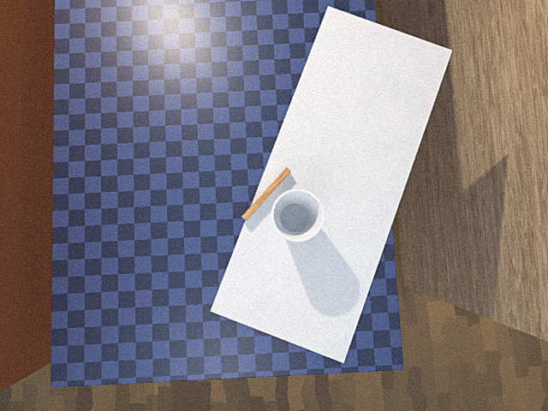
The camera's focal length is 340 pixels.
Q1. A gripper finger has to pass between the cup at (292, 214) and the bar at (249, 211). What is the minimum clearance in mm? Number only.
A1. 28

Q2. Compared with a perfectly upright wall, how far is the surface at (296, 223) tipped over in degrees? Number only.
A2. 90

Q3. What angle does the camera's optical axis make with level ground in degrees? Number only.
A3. 85

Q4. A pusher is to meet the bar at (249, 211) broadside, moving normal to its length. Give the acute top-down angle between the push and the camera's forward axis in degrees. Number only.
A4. 48

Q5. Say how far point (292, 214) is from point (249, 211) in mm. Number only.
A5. 73

